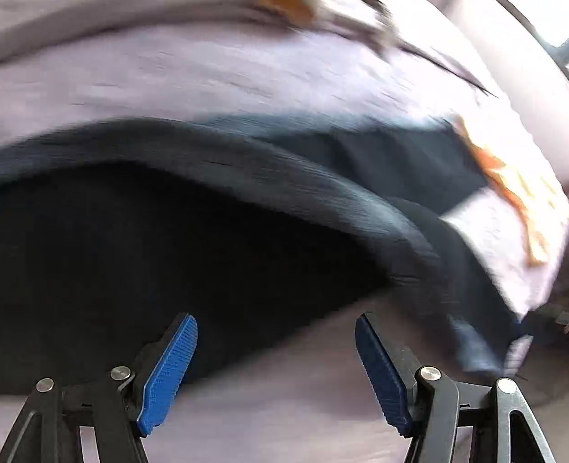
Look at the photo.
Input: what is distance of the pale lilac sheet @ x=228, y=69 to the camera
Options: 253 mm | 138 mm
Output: 253 mm
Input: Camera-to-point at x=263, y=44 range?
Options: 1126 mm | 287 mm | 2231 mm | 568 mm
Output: 287 mm
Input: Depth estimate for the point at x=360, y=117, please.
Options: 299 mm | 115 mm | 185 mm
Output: 299 mm
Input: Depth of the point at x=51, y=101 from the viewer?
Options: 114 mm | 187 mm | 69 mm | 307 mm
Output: 187 mm
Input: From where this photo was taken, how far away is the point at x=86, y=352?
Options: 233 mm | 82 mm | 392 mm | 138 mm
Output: 138 mm
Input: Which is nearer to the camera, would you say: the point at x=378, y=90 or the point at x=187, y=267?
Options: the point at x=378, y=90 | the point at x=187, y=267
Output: the point at x=187, y=267
